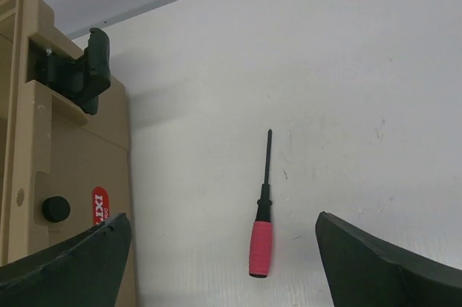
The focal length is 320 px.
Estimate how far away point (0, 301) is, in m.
0.063
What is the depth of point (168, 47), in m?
0.451
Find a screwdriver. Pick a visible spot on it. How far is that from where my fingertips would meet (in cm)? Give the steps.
Where the fingertips would meet: pixel (223, 218), depth ≈ 14.9 cm
Screwdriver: pixel (260, 253), depth ≈ 31.7 cm
Forward = object depth - fingertip depth = 31.7 - 14.9 = 16.8 cm
Right of the fingertips ≈ 3.5 cm
Down from the fingertips ≈ 5.6 cm
Straight-line distance = √(forward² + right² + down²) = √(16.8² + 3.5² + 5.6²) = 18.1 cm
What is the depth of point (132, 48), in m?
0.478
